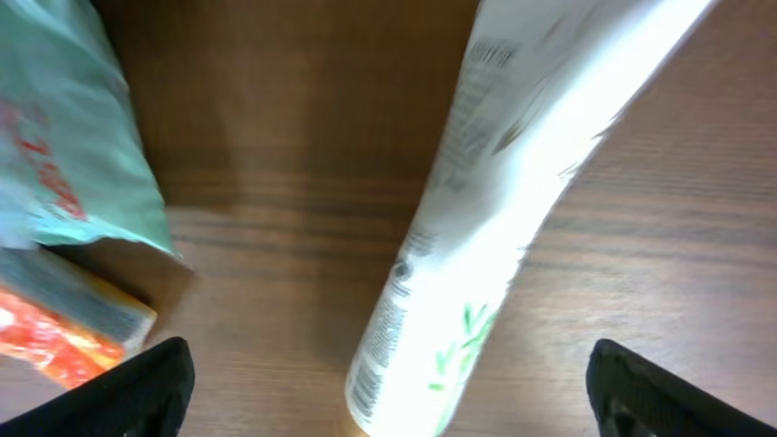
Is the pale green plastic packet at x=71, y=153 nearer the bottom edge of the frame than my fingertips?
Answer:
No.
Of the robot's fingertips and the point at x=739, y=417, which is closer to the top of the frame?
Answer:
The robot's fingertips are closer to the top edge than the point at x=739, y=417.
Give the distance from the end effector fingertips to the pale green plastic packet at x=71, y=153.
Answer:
About 11.8cm straight-line.
